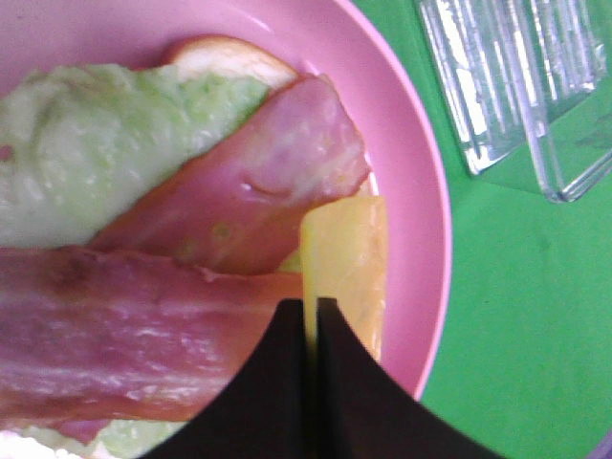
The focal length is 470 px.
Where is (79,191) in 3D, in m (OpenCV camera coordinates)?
(-0.057, -0.004, 0.121)

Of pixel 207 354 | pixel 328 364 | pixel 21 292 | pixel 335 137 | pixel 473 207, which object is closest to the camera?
pixel 328 364

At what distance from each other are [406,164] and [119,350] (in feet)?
0.388

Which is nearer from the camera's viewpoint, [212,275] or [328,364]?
[328,364]

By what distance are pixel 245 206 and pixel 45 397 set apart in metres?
0.070

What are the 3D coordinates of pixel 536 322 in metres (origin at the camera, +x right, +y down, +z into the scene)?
(0.134, 0.066, 0.273)

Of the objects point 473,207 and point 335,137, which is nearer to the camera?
point 335,137

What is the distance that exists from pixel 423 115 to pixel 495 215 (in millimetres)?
101

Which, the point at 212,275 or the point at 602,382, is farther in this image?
the point at 602,382

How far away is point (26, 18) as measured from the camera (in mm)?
127

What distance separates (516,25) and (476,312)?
14.7 centimetres

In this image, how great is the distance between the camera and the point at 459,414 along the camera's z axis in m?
0.248

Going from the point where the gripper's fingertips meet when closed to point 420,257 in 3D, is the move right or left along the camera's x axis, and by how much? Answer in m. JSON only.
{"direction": "right", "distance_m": 0.047}

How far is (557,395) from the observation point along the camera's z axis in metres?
0.292

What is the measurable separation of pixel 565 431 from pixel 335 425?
30.4 cm

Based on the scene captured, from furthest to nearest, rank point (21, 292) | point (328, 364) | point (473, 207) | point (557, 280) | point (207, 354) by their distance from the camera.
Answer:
point (557, 280)
point (473, 207)
point (207, 354)
point (21, 292)
point (328, 364)

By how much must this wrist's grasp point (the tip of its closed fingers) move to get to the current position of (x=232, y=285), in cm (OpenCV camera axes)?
(-2.1, -0.9, 1.9)

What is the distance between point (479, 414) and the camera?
256 mm

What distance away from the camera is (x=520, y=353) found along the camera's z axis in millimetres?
268

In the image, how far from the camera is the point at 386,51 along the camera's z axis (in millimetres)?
160

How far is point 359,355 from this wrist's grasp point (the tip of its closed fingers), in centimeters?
3.4

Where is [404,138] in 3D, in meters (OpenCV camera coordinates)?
(0.038, -0.026, 0.178)

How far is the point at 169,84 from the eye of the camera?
0.131 metres

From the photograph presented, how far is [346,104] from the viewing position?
174 millimetres

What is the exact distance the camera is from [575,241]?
284 mm

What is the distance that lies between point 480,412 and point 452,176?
130 mm

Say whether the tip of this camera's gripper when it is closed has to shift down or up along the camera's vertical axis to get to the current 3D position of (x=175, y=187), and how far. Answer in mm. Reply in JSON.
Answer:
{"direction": "up", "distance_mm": 37}
